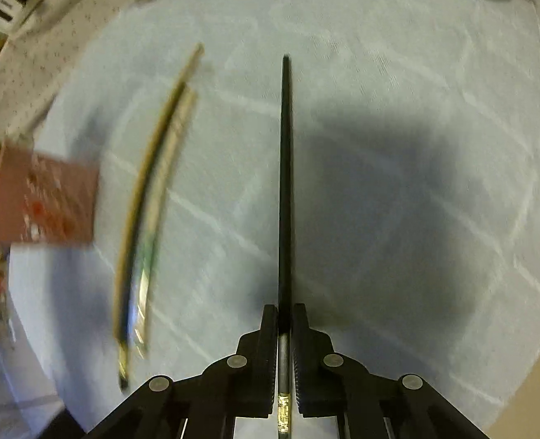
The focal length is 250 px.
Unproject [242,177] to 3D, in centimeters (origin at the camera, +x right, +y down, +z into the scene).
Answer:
(-1.5, -2.3, 13.8)

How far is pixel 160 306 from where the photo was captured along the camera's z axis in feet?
0.482

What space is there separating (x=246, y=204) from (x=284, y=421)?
0.124 metres

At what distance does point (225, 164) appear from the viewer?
14.2cm

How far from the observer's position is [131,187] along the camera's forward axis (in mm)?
165

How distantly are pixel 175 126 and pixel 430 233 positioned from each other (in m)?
0.166

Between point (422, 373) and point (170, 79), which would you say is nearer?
point (422, 373)

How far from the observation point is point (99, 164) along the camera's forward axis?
182mm

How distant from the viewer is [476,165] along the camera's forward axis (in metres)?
0.101

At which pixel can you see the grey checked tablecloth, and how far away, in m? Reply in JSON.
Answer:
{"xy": [428, 245], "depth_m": 0.106}

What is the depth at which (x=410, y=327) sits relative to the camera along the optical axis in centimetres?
10.3

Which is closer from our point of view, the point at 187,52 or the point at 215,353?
the point at 215,353

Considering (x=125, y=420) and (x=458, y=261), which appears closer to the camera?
(x=125, y=420)

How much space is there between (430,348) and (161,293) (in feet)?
0.529

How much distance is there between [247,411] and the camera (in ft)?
0.202

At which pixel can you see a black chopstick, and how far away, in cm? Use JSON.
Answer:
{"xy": [285, 187], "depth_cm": 13.0}

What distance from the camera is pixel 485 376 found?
0.271 ft

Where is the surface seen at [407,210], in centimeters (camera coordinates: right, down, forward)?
(6.7, -0.6, 11.1)

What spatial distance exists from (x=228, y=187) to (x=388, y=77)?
4.46 inches
